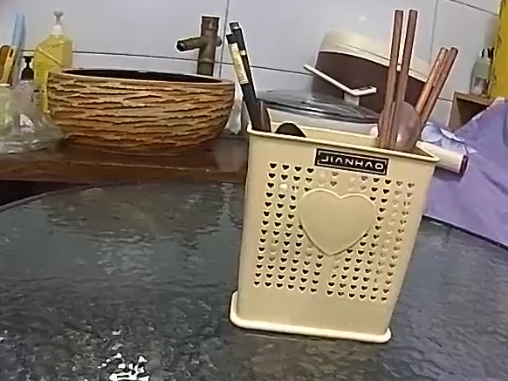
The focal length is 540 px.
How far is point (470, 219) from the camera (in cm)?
88.1
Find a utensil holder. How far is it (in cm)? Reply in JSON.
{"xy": [333, 207], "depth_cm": 37.8}
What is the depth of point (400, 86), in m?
0.395
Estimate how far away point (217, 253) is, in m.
0.576
